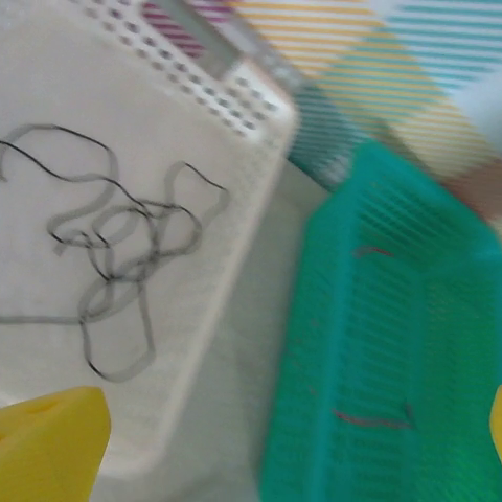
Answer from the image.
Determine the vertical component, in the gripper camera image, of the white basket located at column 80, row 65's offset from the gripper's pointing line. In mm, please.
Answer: Up by 64 millimetres.
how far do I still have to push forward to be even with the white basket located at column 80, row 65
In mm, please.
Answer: 284 millimetres.
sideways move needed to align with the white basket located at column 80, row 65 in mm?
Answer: Left by 170 millimetres.
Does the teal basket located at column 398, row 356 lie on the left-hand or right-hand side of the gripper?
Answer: Right.
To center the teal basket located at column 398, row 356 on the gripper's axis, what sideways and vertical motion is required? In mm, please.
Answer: Right by 120 millimetres, then down by 246 millimetres.
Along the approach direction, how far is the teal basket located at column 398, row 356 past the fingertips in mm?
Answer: 309 millimetres.
